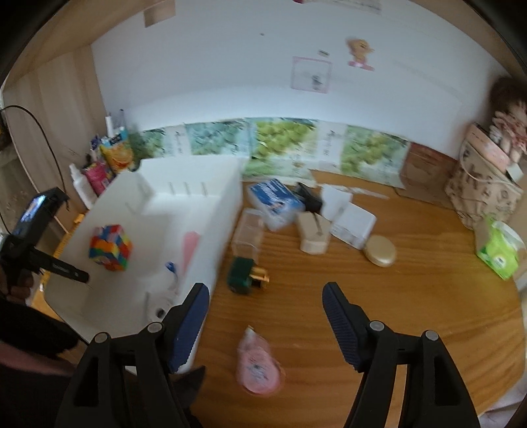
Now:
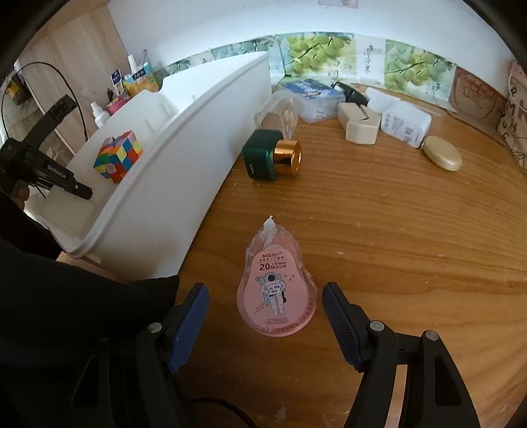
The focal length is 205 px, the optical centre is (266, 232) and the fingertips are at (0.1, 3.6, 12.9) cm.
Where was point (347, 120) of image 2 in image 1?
[303, 236]
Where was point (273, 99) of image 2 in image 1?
[246, 223]
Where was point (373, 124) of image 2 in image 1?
[324, 240]
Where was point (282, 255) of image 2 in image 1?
[261, 353]
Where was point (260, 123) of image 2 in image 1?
[237, 250]
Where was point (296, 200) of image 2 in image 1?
[265, 309]
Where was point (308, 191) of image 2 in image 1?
[273, 302]
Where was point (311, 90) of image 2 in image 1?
[276, 200]
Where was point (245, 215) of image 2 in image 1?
[231, 321]
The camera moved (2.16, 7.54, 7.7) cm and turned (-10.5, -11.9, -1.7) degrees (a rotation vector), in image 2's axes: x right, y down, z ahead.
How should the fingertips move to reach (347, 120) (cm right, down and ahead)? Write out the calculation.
Match in image 1: (303, 236)
Lens distortion: too large to triangulate
Depth by eye ≈ 18.0 cm
Right of the camera ≈ 8.5 cm
Down from the camera ≈ -11.8 cm
From the fingertips = (right, down, depth) - fingertips = (8.5, -11.8, 18.0) - (0.1, 3.6, 12.9) = (8.4, -15.4, 5.1) cm
Between the fingers? no
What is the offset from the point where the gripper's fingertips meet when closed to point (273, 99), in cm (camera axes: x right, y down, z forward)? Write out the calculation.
Match in image 1: (246, 223)
Lens distortion: too large to triangulate
Depth by eye ≈ 18.0 cm
Right of the camera ≈ 0.7 cm
Down from the camera ≈ -13.8 cm
From the fingertips = (right, down, depth) - fingertips = (0.7, -13.8, 18.0) - (0.1, 3.6, 12.9) = (0.6, -17.4, 5.1) cm
Between the fingers? no
